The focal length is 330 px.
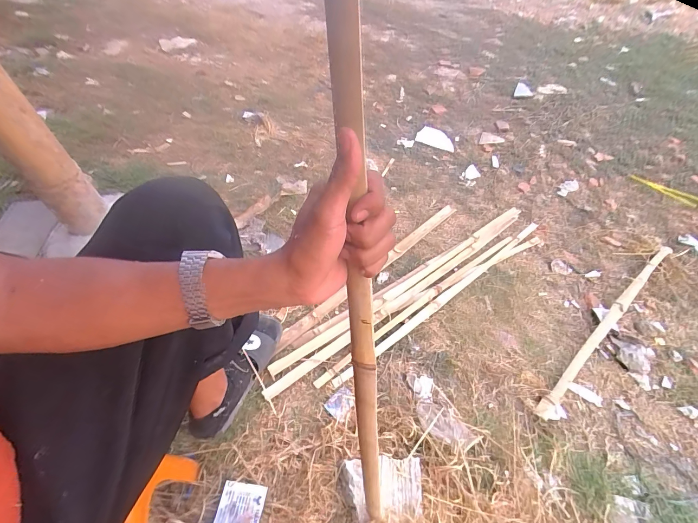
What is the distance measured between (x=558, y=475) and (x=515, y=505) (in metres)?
0.124

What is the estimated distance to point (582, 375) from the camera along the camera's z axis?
0.774m

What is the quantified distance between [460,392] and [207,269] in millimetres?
646

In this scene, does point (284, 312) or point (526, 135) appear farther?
point (526, 135)

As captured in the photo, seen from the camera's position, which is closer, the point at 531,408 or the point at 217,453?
the point at 217,453

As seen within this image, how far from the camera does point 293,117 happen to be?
160.6 centimetres

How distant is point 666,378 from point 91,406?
112.1cm

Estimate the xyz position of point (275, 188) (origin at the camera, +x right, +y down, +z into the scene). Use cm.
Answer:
(-26.2, -26.2, 118.2)

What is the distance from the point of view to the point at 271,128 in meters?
1.456

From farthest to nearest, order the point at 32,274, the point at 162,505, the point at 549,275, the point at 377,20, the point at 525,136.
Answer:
1. the point at 377,20
2. the point at 525,136
3. the point at 549,275
4. the point at 162,505
5. the point at 32,274

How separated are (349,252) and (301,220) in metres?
0.045

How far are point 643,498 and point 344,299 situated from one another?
2.290 feet

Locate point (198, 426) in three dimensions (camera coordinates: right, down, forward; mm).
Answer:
(-256, 281, 565)

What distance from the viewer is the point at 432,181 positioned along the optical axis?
1.226 m

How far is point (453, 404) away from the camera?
702mm

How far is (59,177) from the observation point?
0.796 metres

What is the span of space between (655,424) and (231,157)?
1.488m

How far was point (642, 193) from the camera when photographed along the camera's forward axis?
1.232 m

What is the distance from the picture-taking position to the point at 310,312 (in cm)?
81.6

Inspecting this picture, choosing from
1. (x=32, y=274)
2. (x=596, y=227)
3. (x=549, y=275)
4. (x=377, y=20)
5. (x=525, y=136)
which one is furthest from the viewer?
(x=377, y=20)

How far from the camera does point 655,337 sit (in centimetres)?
86.5

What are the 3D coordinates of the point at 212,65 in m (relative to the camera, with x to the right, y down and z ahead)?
(-0.869, -1.253, 2.115)

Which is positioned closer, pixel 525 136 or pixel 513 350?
pixel 513 350
